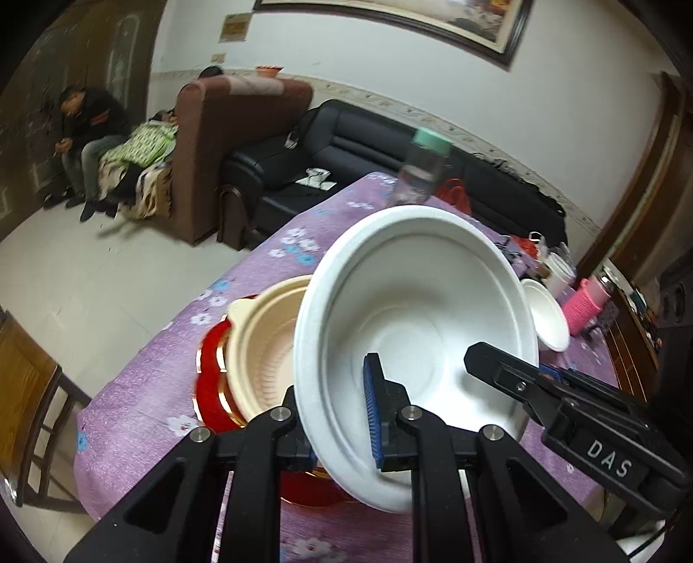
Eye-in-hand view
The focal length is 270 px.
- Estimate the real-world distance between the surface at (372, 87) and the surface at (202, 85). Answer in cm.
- 111.7 cm
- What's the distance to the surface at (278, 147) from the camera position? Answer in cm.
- 129.6 cm
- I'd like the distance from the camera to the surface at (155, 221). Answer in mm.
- 1353 mm
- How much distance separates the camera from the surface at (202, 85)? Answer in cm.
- 73.2 cm
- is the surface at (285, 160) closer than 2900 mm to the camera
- yes
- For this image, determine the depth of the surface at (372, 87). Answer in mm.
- 1376 mm
